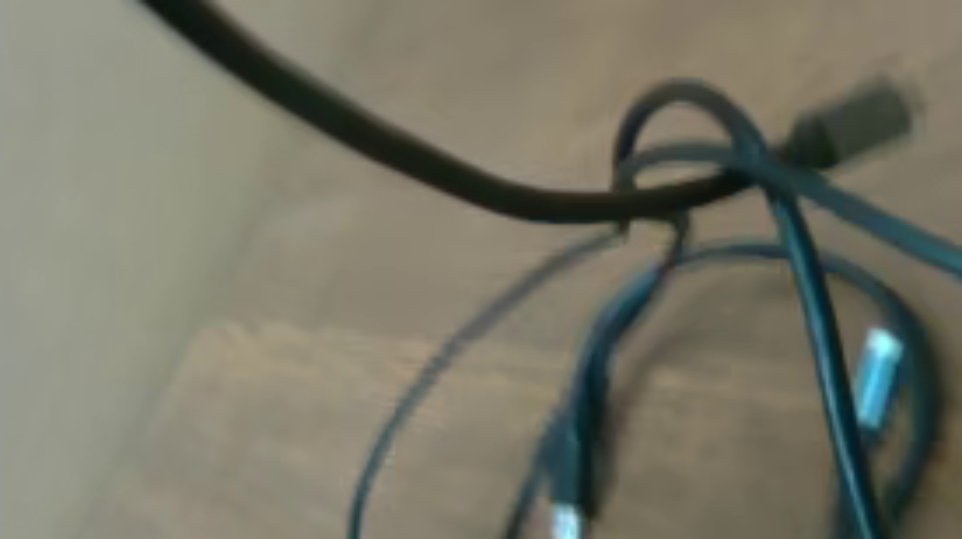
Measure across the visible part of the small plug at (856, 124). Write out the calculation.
Real size: about 4.8 cm
Endpoints: (784, 160), (909, 98)
Apparent size = sqrt((909 - 784)^2 + (160 - 98)^2) = 140 px
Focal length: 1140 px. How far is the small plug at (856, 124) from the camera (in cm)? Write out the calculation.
Distance = focal length * real size / apparent size = 1140 * 4.8 / 140 = 39.1 cm
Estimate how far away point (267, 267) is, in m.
0.79
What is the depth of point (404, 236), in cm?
62.6
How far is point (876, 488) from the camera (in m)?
0.29
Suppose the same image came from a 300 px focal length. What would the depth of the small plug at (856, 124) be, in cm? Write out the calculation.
Distance = focal length * real size / apparent size = 300 * 4.8 / 140 = 10.3 cm
